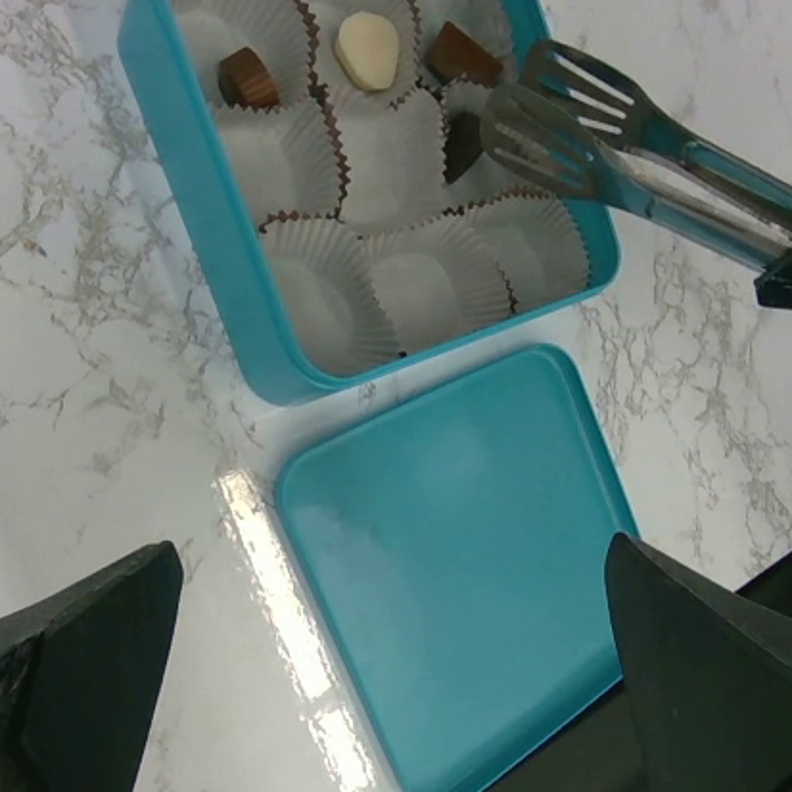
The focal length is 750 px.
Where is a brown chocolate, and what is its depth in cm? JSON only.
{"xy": [248, 77], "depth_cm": 31.3}
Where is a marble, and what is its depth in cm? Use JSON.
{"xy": [204, 574], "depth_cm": 31.7}
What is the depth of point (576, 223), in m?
0.383
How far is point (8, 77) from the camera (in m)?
0.294
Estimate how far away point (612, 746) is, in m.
0.413
